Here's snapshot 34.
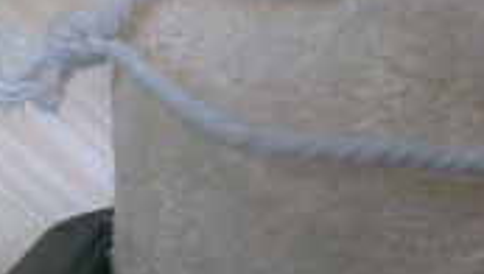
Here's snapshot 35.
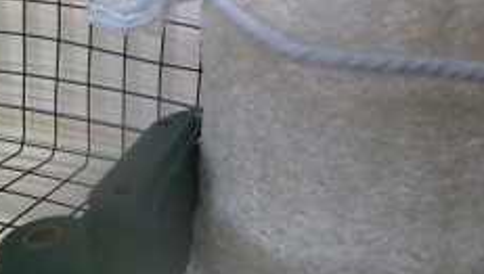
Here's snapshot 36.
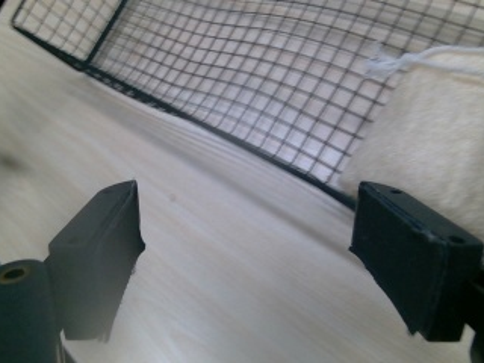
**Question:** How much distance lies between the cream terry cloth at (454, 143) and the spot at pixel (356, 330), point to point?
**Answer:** 116mm

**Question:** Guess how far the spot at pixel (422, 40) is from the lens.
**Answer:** 217mm

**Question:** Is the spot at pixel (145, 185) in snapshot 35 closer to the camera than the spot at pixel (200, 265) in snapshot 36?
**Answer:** Yes

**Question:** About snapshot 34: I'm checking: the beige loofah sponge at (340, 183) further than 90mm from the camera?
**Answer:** No

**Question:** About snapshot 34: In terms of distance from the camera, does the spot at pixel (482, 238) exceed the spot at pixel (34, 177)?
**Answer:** No

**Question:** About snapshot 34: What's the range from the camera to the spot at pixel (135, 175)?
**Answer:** 75mm

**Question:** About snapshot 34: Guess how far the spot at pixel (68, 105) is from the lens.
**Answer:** 138mm

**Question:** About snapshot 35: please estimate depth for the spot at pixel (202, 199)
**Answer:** 88mm

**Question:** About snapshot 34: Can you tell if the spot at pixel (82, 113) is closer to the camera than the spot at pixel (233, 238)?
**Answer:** No

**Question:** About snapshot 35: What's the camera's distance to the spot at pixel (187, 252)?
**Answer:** 88mm

